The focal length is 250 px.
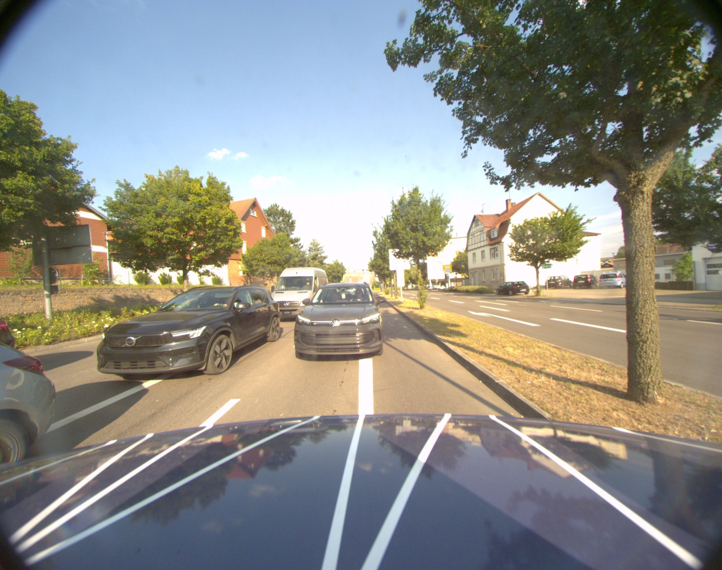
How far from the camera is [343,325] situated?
4.75m

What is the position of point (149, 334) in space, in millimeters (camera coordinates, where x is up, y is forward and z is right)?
(-730, 3974, -3344)

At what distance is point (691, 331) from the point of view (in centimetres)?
745

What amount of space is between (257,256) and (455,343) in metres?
22.2

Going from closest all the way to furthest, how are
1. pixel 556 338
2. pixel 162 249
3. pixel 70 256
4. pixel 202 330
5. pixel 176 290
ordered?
1. pixel 202 330
2. pixel 556 338
3. pixel 70 256
4. pixel 162 249
5. pixel 176 290

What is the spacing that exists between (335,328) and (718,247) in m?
17.0

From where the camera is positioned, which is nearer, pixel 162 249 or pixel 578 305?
pixel 162 249

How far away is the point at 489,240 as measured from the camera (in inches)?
1407

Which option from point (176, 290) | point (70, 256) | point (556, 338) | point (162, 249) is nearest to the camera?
point (556, 338)

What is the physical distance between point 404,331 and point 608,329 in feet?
21.2

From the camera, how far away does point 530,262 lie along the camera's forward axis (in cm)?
2297

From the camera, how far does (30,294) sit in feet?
47.3

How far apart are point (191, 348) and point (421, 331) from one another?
6.26m

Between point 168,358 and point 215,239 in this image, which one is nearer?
point 168,358

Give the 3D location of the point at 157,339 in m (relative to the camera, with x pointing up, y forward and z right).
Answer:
(-0.78, 3.84, -3.10)

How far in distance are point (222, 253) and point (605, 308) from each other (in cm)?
2241

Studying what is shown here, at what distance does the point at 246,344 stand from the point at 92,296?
19.3 metres

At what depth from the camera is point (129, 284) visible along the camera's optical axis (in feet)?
72.3

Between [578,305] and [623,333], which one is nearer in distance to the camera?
[623,333]

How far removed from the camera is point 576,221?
63.1ft

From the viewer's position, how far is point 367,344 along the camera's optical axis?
4734 mm

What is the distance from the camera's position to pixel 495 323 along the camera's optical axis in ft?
32.0

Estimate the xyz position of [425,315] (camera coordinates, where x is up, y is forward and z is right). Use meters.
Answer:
(-1.32, 11.97, 2.98)
